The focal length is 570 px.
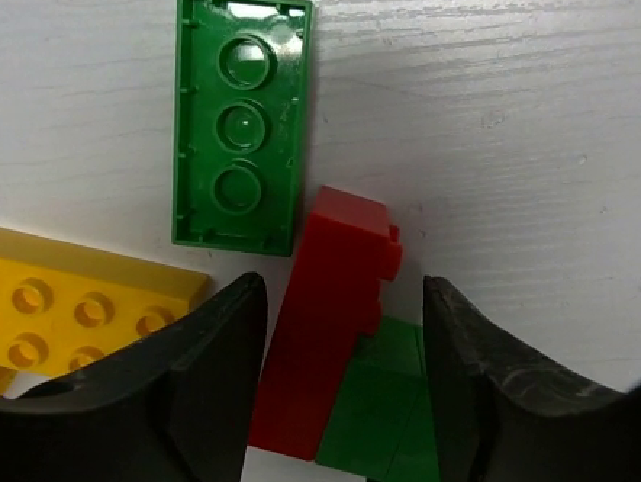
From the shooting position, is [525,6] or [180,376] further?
[525,6]

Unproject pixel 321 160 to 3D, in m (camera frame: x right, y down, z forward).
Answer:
(0.000, -0.022, 0.157)

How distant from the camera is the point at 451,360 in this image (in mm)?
98

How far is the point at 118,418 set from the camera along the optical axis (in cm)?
6.5

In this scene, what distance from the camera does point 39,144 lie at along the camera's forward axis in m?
0.162

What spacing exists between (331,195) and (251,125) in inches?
1.08

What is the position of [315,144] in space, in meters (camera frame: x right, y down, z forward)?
(-0.001, -0.026, 0.155)

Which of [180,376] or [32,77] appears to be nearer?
[180,376]

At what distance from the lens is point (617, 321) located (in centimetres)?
16.4

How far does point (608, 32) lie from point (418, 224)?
0.232 ft

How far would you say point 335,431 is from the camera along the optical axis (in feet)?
0.467

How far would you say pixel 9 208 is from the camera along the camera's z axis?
0.551ft

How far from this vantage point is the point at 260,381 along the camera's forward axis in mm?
141

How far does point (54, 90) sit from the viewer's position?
0.515 ft

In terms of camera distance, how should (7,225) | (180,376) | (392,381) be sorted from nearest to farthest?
(180,376)
(392,381)
(7,225)

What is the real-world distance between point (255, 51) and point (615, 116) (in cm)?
9.7

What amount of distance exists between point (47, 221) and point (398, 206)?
100 millimetres
